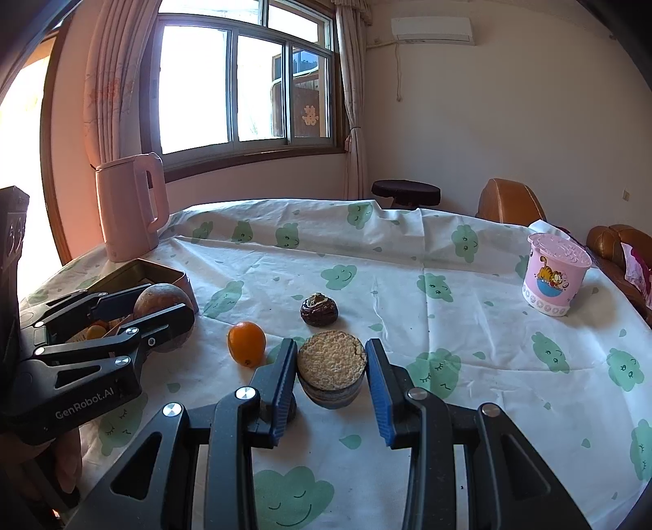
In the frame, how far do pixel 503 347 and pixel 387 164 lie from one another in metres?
2.463

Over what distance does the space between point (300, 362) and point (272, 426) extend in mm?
45

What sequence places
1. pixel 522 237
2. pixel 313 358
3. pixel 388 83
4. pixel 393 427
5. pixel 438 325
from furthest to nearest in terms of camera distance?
pixel 388 83, pixel 522 237, pixel 438 325, pixel 313 358, pixel 393 427

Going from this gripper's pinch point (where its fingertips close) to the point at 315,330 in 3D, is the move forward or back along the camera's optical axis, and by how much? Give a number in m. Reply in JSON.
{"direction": "forward", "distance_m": 0.110}

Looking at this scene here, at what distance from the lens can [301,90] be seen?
1654 mm

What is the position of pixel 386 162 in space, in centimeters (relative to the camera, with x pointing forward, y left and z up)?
(228.3, -58.6, 119.2)

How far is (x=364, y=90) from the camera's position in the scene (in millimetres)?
2007

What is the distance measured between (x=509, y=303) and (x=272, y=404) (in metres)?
0.313

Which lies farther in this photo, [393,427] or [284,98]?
[284,98]

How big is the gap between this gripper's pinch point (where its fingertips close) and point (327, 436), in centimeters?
6.9

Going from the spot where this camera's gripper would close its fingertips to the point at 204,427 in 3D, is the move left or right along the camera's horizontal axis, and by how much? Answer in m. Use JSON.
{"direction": "left", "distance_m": 0.040}

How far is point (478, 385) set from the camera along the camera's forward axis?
16.6cm

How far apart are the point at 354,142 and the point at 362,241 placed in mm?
2104

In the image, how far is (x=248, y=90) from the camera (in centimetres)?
126.3

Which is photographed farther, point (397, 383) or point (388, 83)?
point (388, 83)

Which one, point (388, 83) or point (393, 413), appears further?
point (388, 83)

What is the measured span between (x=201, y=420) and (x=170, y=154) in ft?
4.601

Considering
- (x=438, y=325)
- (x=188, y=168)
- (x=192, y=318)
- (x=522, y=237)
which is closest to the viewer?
(x=192, y=318)

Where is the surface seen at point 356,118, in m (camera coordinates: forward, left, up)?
(1.945, -0.257, 1.501)

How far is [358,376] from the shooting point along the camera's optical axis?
0.105m

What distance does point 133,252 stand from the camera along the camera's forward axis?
1.324 ft

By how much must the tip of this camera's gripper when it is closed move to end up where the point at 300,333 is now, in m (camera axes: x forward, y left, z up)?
(0.105, 0.028, -0.014)

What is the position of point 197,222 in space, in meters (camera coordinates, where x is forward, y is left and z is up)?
(0.457, 0.271, 0.120)

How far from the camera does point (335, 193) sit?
2246 millimetres

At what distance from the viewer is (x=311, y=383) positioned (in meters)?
0.103

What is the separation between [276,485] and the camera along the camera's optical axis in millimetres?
112

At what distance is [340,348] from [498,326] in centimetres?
21.2
